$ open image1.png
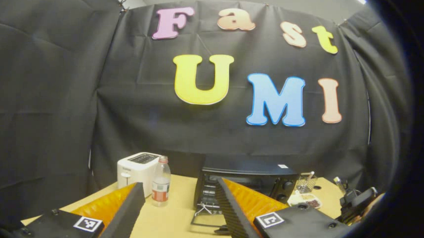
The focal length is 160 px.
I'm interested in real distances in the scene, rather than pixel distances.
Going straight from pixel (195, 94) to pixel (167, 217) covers 26.9 inches.
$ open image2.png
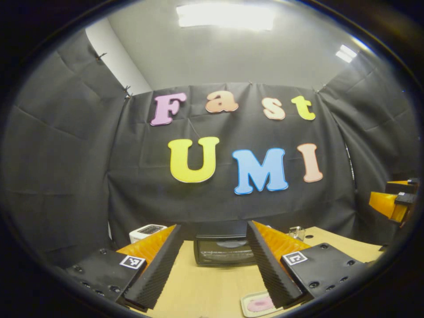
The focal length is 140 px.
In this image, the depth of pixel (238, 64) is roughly 71.8 inches.
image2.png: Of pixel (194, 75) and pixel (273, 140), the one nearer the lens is pixel (273, 140).
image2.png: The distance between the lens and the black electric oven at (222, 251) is 18.6 inches.
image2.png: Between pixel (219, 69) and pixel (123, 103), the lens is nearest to pixel (123, 103).
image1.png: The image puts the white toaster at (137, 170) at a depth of 19.1 inches.
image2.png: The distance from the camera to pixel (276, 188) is 33.1 inches.
